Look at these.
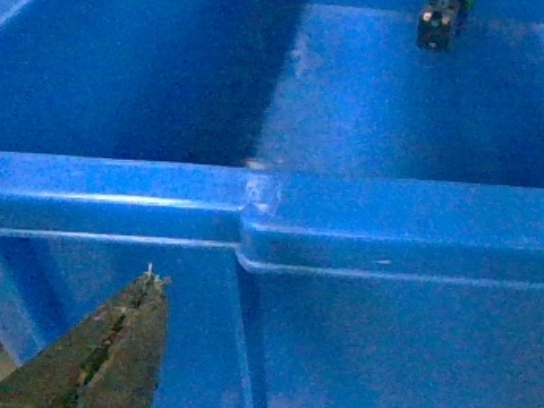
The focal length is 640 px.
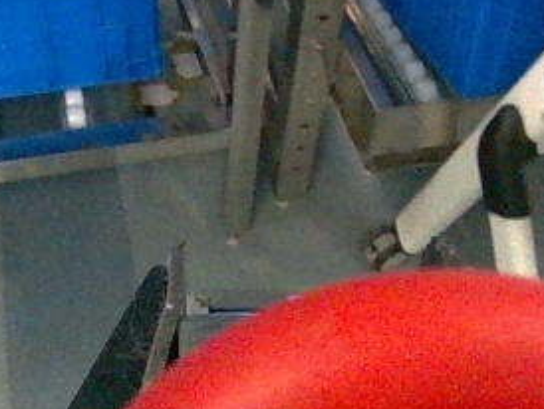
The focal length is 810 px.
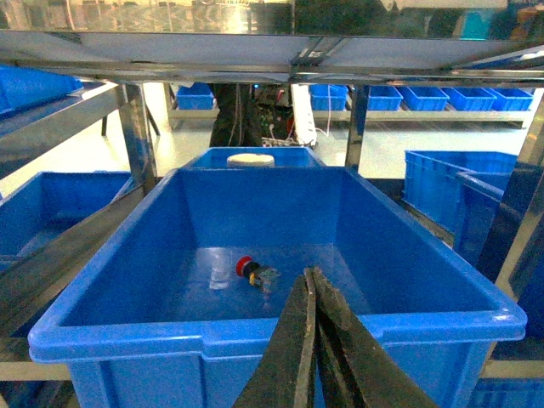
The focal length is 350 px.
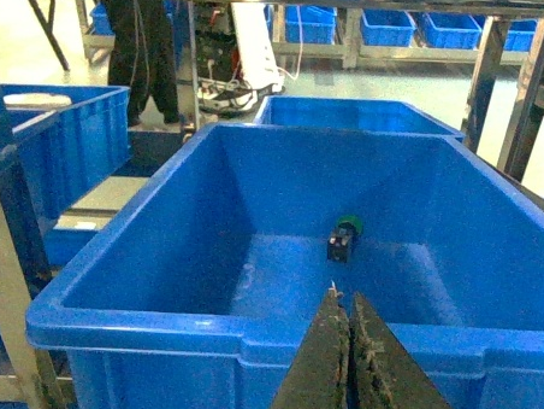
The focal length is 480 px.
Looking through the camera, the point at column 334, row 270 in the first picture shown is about 157 millimetres away.
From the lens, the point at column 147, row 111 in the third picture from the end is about 1321 millimetres away.
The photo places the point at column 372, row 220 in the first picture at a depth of 153 millimetres.
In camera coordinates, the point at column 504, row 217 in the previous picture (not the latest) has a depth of 366 millimetres.
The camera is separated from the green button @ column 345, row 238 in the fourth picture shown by 659 millimetres.
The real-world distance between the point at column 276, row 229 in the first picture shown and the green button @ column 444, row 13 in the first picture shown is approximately 439 millimetres.
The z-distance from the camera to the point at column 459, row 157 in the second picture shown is 891 millimetres.
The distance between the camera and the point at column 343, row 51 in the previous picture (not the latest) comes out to 377 millimetres.
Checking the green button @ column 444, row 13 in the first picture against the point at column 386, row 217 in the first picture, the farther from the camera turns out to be the green button @ column 444, row 13 in the first picture.
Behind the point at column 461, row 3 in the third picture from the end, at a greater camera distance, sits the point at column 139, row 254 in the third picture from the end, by 351 millimetres.
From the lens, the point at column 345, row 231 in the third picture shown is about 659 millimetres away.
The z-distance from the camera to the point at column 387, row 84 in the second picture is 945 millimetres.
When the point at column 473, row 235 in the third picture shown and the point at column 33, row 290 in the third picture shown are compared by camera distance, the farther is the point at column 473, row 235 in the third picture shown.
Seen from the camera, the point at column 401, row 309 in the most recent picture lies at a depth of 574 millimetres.
